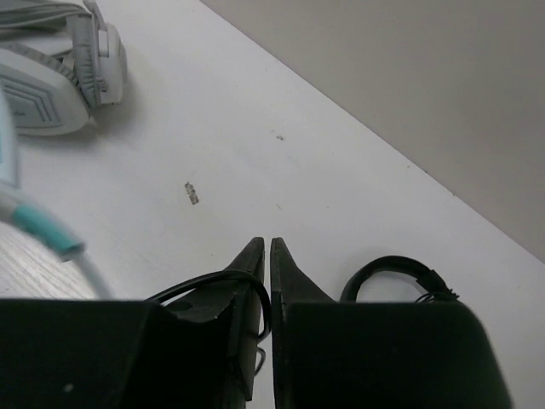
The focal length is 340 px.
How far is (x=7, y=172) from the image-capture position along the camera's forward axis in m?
0.121

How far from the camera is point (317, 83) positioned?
0.583m

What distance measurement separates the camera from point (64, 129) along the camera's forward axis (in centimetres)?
36.7

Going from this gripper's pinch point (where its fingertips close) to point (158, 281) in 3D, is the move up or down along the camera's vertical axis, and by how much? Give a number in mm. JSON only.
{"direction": "down", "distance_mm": 66}

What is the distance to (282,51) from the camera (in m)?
0.578

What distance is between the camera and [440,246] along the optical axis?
509 mm

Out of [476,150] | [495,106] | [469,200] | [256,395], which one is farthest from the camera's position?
[469,200]

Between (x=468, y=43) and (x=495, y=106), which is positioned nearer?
(x=468, y=43)

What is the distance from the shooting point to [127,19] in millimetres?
520

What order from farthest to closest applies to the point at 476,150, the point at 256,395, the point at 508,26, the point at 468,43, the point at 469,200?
the point at 469,200
the point at 476,150
the point at 468,43
the point at 508,26
the point at 256,395

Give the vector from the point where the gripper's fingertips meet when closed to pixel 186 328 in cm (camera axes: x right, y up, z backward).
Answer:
(-0.6, 0.4, 10.8)

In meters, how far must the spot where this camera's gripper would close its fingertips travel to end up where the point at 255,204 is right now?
0.293

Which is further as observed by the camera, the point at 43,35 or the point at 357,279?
the point at 43,35

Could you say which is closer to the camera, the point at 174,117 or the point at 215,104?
the point at 174,117

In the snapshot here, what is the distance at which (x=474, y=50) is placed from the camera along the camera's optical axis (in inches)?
16.54

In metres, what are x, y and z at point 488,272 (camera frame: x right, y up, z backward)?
(0.326, -0.110, -0.517)

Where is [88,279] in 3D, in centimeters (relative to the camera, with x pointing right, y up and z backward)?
(-19.4, -7.8, -33.6)

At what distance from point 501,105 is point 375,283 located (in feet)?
0.961

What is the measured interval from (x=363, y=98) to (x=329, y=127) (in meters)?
0.074

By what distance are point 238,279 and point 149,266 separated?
301 millimetres

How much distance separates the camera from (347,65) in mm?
529

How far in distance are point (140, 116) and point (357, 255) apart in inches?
13.62

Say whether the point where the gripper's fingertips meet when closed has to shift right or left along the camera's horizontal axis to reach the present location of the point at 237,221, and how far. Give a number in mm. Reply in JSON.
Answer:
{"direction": "left", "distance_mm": 48}

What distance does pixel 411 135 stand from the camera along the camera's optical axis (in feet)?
1.803

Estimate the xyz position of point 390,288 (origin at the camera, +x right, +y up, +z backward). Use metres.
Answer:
(0.147, -0.115, -0.444)

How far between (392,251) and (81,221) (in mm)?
396

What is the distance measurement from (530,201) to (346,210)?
293mm
